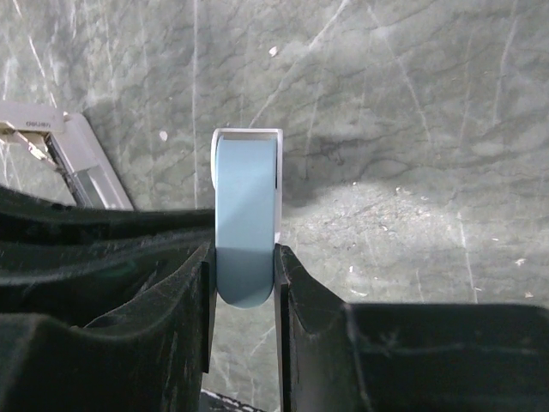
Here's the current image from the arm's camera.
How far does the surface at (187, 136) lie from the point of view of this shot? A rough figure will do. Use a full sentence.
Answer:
The camera sees the surface at (187, 136) at a depth of 23 centimetres.
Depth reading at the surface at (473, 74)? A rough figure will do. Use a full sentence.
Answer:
The surface at (473, 74) sits 14 centimetres from the camera.
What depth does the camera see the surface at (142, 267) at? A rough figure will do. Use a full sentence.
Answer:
The surface at (142, 267) is at a depth of 16 centimetres.
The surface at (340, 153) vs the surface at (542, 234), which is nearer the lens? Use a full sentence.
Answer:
From the camera's viewpoint, the closer of the surface at (340, 153) and the surface at (542, 234) is the surface at (542, 234).
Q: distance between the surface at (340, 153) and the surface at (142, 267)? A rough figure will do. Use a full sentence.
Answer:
The straight-line distance between the surface at (340, 153) and the surface at (142, 267) is 10 centimetres.
